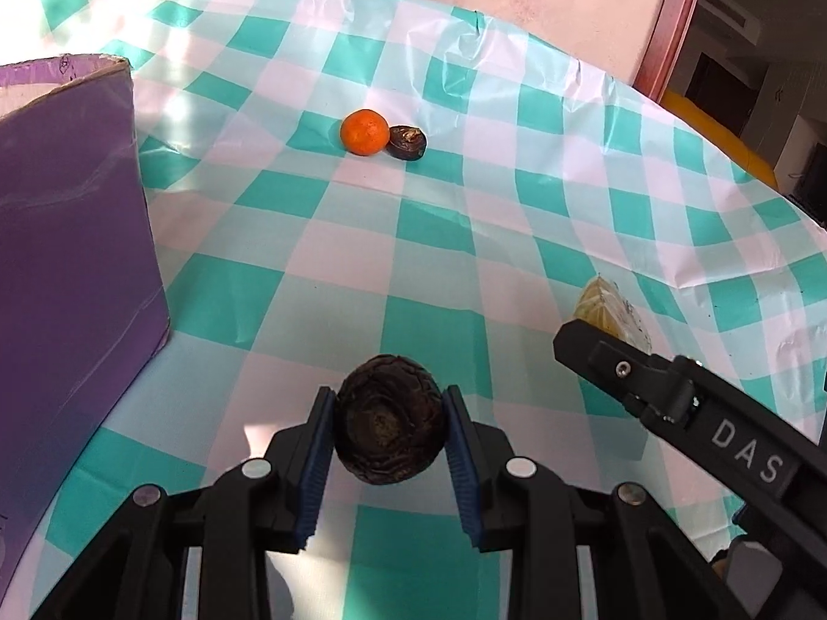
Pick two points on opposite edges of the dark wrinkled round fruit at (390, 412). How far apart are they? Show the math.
True size ≈ 3.9 cm
Endpoints: (390, 354), (390, 484)
Size in pixels = 484 − 354 = 130 px
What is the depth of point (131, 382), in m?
0.13
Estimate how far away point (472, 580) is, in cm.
10.7
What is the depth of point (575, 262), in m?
0.28
